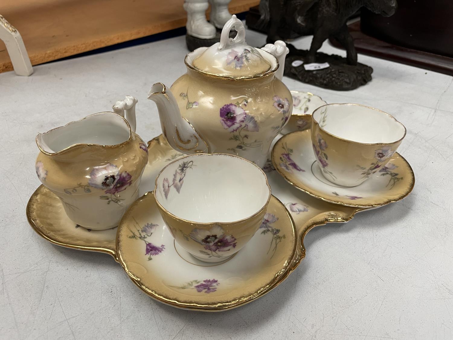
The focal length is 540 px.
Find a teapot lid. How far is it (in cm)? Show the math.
Location: (232, 55)
Edges: (197, 56), (270, 62)
Size in pixels = √((270 - 197)² + (62 - 56)²) = 73 px
Actual size ≈ 6.4 cm
Depth = focal length × actual size / size in pixels = 540 × 6.4 / 73 = 47.3 cm
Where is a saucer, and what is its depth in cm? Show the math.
Location: (196, 274)
Edges: (119, 255), (290, 265)
Size in pixels = √((290 - 119)² + (265 - 255)²) = 171 px
Actual size ≈ 13.4 cm
Depth = focal length × actual size / size in pixels = 540 × 13.4 / 171 = 42.3 cm
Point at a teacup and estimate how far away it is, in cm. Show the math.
Location: (212, 203)
Edges: (154, 193), (265, 212)
Size in pixels = √((265 - 154)² + (212 - 193)²) = 113 px
Actual size ≈ 9.5 cm
Depth = focal length × actual size / size in pixels = 540 × 9.5 / 113 = 45.4 cm
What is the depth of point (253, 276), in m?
0.41
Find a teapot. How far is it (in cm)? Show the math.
Location: (226, 99)
Edges: (165, 137), (287, 51)
Size in pixels = √((287 - 165)² + (137 - 51)²) = 149 px
Actual size ≈ 13.2 cm
Depth = focal length × actual size / size in pixels = 540 × 13.2 / 149 = 47.8 cm
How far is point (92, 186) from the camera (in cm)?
42.8
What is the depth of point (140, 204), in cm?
46.4
